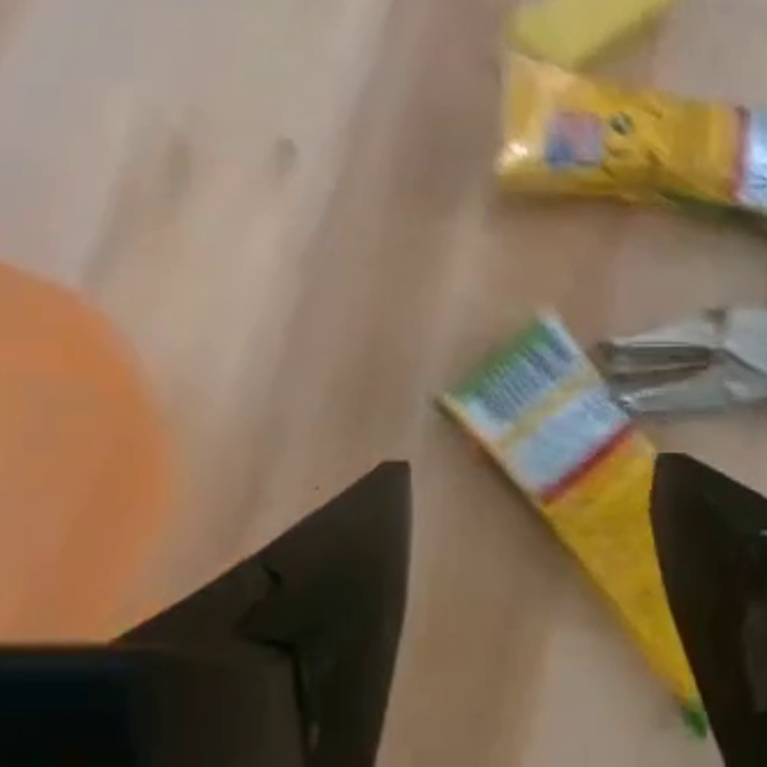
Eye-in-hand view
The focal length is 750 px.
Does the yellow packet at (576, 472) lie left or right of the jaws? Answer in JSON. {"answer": "right"}
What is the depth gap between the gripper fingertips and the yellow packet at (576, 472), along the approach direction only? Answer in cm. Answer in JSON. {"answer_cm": 5}
